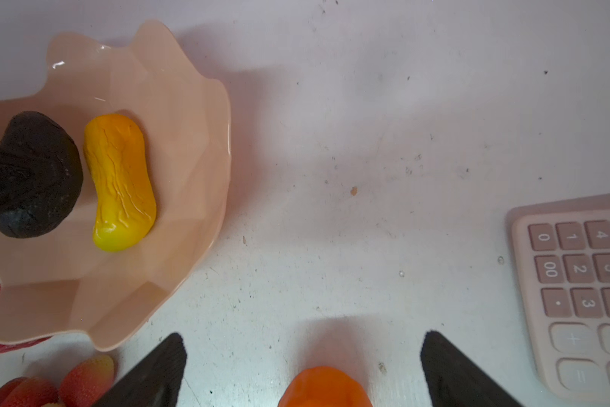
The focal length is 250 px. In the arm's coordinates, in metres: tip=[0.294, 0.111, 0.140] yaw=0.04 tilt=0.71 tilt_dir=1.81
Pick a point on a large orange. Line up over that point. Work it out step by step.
Large orange: at (324, 400)
Going straight down, the gripper lands at: (322, 299)
Gap right in the image ≈ 0.004 m
Gap up in the image ≈ -0.049 m
Image right, in the arm's axes = (cos(yaw), sin(yaw)) = (cos(0.04), sin(0.04)) = (0.999, 0.040)
Image up, in the arm's axes = (-sin(yaw), cos(yaw)) = (-0.040, 0.999)
Move = gap right * image right + gap up * image up = 0.004 * (0.999, 0.040) + (-0.049) * (-0.040, 0.999) = (0.006, -0.049) m
Target = tip + move = (0.294, 0.111) + (0.006, -0.049) = (0.300, 0.062) m
Length of the move = sqrt(0.006^2 + (-0.049)^2) = 0.049 m
Lined up before moving (within 0.02 m)? 0.049 >= 0.02, so no
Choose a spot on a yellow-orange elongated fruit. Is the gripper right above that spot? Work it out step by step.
Yellow-orange elongated fruit: at (120, 183)
Going straight down, the gripper lands at: (322, 299)
Gap right in the image ≈ -0.165 m
Gap up in the image ≈ 0.092 m
Image right, in the arm's axes = (cos(yaw), sin(yaw)) = (cos(0.04), sin(0.04)) = (0.999, 0.040)
Image up, in the arm's axes = (-sin(yaw), cos(yaw)) = (-0.040, 0.999)
Move = gap right * image right + gap up * image up = -0.165 * (0.999, 0.040) + 0.092 * (-0.040, 0.999) = (-0.169, 0.085) m
Target = tip + move = (0.294, 0.111) + (-0.169, 0.085) = (0.125, 0.196) m
Length of the move = sqrt((-0.169)^2 + 0.085^2) = 0.189 m
Lined up (within 0.02 m)? 0.189 >= 0.02, so no
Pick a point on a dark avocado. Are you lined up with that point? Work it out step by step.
Dark avocado: at (64, 160)
Going straight down, the gripper lands at: (322, 299)
Gap right in the image ≈ -0.207 m
Gap up in the image ≈ 0.107 m
Image right, in the arm's axes = (cos(yaw), sin(yaw)) = (cos(0.04), sin(0.04)) = (0.999, 0.040)
Image up, in the arm's axes = (-sin(yaw), cos(yaw)) = (-0.040, 0.999)
Move = gap right * image right + gap up * image up = -0.207 * (0.999, 0.040) + 0.107 * (-0.040, 0.999) = (-0.211, 0.099) m
Target = tip + move = (0.294, 0.111) + (-0.211, 0.099) = (0.083, 0.210) m
Length of the move = sqrt((-0.211)^2 + 0.099^2) = 0.233 m
Lined up (within 0.02 m)? 0.233 >= 0.02, so no
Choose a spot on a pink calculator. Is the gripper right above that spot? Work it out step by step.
Pink calculator: at (600, 290)
Going straight down, the gripper lands at: (322, 299)
Gap right in the image ≈ 0.195 m
Gap up in the image ≈ 0.011 m
Image right, in the arm's axes = (cos(yaw), sin(yaw)) = (cos(0.04), sin(0.04)) = (0.999, 0.040)
Image up, in the arm's axes = (-sin(yaw), cos(yaw)) = (-0.040, 0.999)
Move = gap right * image right + gap up * image up = 0.195 * (0.999, 0.040) + 0.011 * (-0.040, 0.999) = (0.194, 0.019) m
Target = tip + move = (0.294, 0.111) + (0.194, 0.019) = (0.488, 0.130) m
Length of the move = sqrt(0.194^2 + 0.019^2) = 0.195 m
Lined up (within 0.02 m)? 0.195 >= 0.02, so no
